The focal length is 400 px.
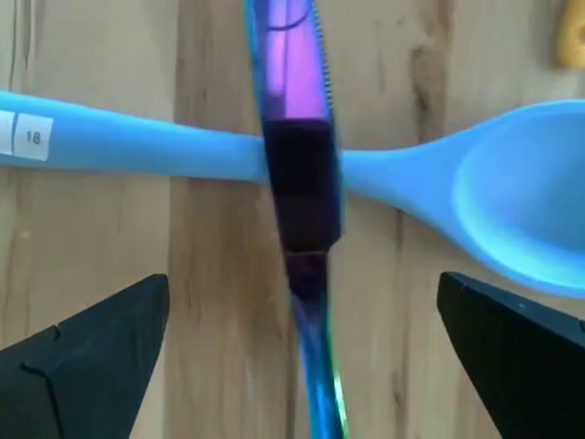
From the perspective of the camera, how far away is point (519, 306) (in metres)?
0.084

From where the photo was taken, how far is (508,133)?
0.116 m

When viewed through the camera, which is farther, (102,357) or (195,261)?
(195,261)

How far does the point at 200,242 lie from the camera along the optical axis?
12.6 centimetres

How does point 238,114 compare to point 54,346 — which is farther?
point 238,114

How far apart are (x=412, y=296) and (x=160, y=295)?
8.1 cm

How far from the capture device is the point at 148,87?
12.2cm

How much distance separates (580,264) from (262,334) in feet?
0.324

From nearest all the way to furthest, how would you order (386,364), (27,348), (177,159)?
(27,348) < (177,159) < (386,364)

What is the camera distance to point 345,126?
0.128m

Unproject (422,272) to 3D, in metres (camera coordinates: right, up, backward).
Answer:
(0.042, -0.017, -0.132)

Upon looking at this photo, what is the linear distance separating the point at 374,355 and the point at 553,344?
0.221 ft

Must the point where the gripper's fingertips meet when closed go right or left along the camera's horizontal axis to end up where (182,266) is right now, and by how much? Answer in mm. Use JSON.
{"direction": "left", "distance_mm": 41}

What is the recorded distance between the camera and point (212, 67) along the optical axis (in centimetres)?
12.3

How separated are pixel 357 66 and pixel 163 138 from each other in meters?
0.065

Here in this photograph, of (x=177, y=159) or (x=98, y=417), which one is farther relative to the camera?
(x=177, y=159)

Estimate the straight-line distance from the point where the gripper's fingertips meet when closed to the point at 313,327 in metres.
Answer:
0.015

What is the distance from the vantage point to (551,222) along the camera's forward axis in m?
0.122

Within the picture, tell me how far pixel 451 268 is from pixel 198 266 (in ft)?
0.272

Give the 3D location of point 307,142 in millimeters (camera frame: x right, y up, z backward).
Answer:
(4, 20, -104)

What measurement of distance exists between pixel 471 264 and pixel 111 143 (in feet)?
0.388

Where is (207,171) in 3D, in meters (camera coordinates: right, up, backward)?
(-0.025, 0.014, -0.114)

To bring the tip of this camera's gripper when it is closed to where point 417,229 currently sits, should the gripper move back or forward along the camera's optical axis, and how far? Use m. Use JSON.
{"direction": "forward", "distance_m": 0.022}

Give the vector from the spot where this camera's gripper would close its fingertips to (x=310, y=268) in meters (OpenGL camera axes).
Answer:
(0.000, 0.005, -0.002)

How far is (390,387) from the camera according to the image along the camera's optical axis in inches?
5.25

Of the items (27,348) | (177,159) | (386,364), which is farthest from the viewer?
(386,364)

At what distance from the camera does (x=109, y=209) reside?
4.83 inches
